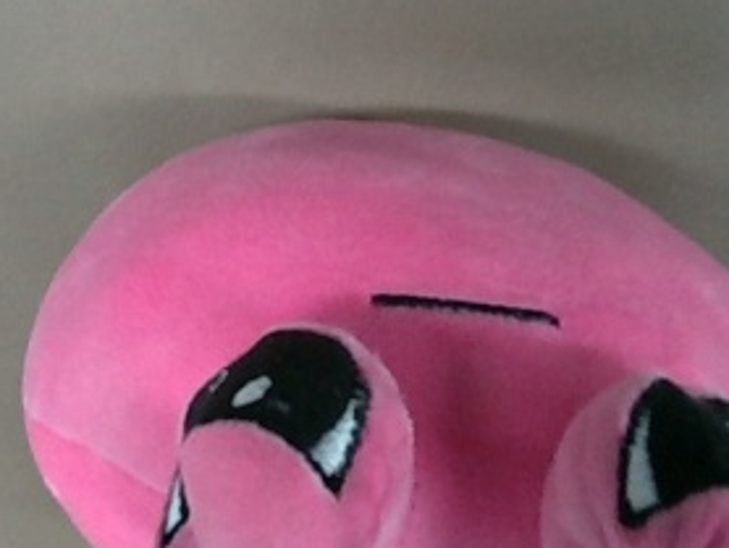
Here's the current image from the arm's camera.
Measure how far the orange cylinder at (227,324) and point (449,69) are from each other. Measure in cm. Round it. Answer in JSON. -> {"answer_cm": null}
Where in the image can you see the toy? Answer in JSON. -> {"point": [410, 318]}
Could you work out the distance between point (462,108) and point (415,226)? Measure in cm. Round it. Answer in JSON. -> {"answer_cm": 9}
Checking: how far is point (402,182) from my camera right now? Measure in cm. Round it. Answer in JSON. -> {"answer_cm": 22}
